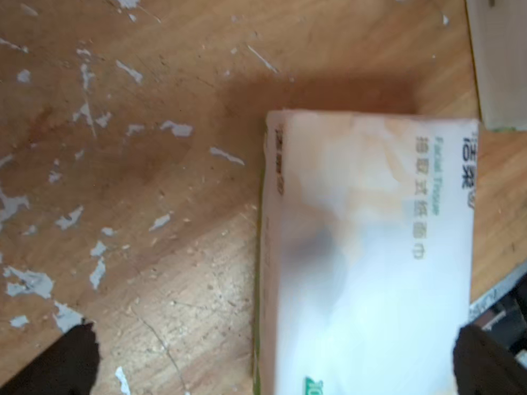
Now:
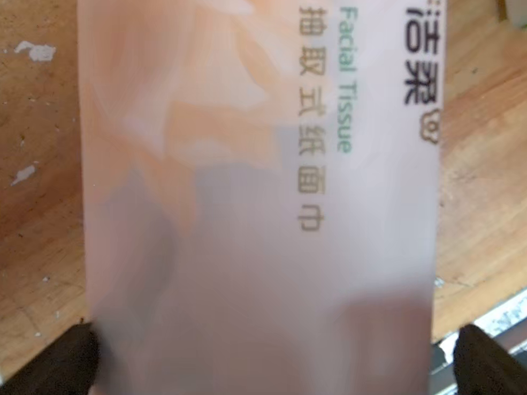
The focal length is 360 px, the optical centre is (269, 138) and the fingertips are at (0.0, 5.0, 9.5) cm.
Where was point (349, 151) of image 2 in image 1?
[438, 214]
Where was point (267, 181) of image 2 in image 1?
[398, 231]
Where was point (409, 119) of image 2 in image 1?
[463, 195]
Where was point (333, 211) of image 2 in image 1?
[429, 247]
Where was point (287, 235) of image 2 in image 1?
[407, 261]
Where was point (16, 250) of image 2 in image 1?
[150, 282]
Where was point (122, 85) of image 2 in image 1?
[319, 178]
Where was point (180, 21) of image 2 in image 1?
[355, 143]
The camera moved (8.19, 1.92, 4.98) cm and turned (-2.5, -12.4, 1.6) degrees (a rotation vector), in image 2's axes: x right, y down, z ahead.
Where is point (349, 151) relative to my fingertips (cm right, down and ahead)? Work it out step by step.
In image 1: (438, 214)
Lens distortion: small
Corrected for the turn = (438, 214) rotated by (2.5, 12.4, -1.6) degrees = (546, 201)
Parallax in x = 546 − 349 = 197 px
Pixels from centre = 546 − 269 = 277 px
Depth = (focal length × move right − pixels from centre × move ahead) / parallax = (360 × 8.19 − 277 × 4.98) / 197 = (2948.4 − 1379.46) / 197 = 1568.94 / 197 = 8.0 cm
Right of the camera = (x − centre x) × depth / focal length = (349 − 269) × 8.0 / 360 = 1.8 cm
Down from the camera = (y − centre y) × depth / focal length = (151 − 138) × 8.0 / 360 = 0.3 cm
Offset = (right, down, depth) − fingertips = (1.8, 0.3, 8.0) − (0.0, 5.0, 9.5) = (1.8, -4.7, -1.5) cm
Would the fingertips close on that exact spot? no
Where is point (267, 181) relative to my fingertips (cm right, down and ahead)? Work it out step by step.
In image 1: (398, 231)
Lens distortion: small
Corrected for the turn = (398, 231) rotated by (2.5, 12.4, -1.6) degrees = (496, 219)
Parallax in x = 496 − 267 = 229 px
Pixels from centre = 496 − 269 = 227 px
Depth = (focal length × move right − pixels from centre × move ahead) / parallax = (360 × 8.19 − 227 × 4.98) / 229 = (2948.4 − 1130.46) / 229 = 1817.94 / 229 = 7.9 cm
Right of the camera = (x − centre x) × depth / focal length = (267 − 269) × 7.9 / 360 = 0.0 cm
Down from the camera = (y − centre y) × depth / focal length = (181 − 138) × 7.9 / 360 = 0.9 cm
Offset = (right, down, depth) − fingertips = (0.0, 0.9, 7.9) − (0.0, 5.0, 9.5) = (0.0, -4.1, -1.6) cm
Would the fingertips close on that exact spot? no
